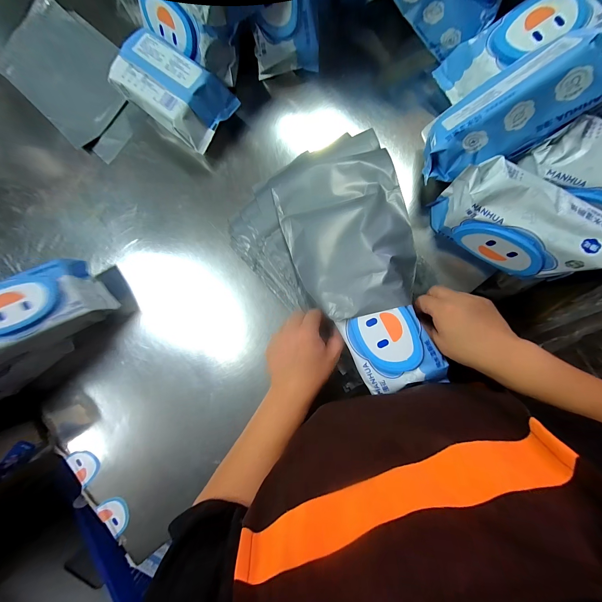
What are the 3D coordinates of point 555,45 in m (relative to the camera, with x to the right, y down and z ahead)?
(0.261, -0.262, 0.266)

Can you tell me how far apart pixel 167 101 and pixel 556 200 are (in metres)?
0.54

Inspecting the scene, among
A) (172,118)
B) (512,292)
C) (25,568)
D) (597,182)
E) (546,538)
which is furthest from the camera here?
(25,568)

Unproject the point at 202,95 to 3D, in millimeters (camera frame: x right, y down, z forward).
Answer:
(-152, -317, 400)

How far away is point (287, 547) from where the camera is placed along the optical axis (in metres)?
0.19

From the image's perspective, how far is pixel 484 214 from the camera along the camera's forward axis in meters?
0.31

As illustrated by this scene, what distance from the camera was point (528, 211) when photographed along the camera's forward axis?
0.964ft

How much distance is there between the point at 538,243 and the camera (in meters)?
0.30

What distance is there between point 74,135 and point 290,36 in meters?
0.44

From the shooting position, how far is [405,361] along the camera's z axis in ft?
1.04

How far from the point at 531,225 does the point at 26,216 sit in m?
0.83

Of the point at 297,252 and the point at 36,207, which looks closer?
the point at 297,252

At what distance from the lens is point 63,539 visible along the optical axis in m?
0.99

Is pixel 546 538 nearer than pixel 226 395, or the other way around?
pixel 546 538

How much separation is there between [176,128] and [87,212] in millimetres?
247

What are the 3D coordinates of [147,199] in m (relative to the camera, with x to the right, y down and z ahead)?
(-0.281, -0.187, 0.476)

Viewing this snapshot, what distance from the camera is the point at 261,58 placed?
41.9cm

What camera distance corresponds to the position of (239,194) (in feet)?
1.47

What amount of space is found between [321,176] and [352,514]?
0.40m

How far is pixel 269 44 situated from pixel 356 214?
30.6cm

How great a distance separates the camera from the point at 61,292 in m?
0.39

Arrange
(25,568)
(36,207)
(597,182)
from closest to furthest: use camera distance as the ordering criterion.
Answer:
(597,182) → (36,207) → (25,568)

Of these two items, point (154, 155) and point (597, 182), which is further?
point (154, 155)
